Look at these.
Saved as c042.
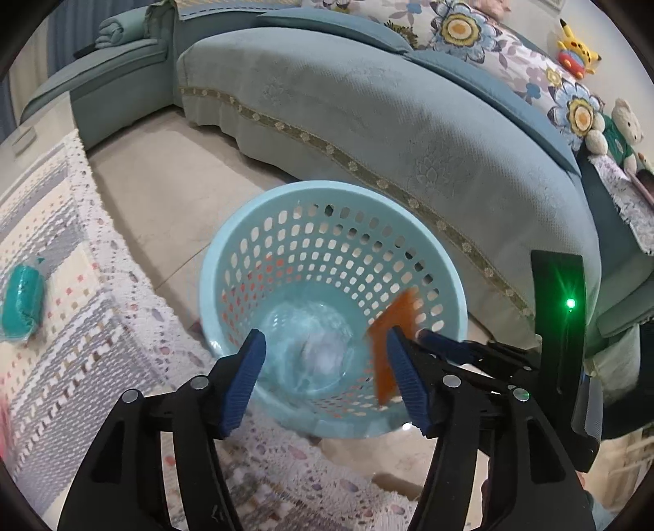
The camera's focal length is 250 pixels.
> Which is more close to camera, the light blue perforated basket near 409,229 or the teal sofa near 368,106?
The light blue perforated basket sits closer.
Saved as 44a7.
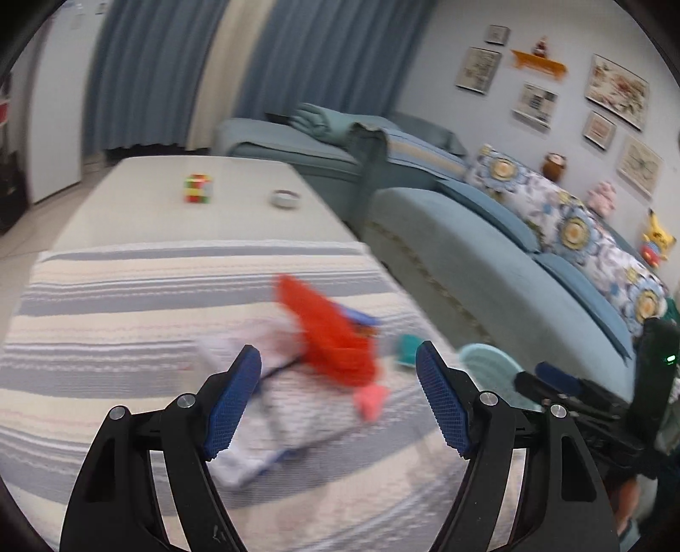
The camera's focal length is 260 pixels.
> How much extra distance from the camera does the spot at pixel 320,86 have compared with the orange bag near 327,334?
About 156.0 centimeters further away.
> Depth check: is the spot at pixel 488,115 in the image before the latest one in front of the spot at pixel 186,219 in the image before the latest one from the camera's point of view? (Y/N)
Y
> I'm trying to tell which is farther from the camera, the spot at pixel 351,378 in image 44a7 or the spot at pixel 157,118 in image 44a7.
The spot at pixel 157,118 in image 44a7 is the more distant one.
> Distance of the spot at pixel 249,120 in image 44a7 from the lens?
Close to 156.5 centimeters.
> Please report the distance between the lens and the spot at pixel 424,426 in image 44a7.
Around 27.2 centimeters.
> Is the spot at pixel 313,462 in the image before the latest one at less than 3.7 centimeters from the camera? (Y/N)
N
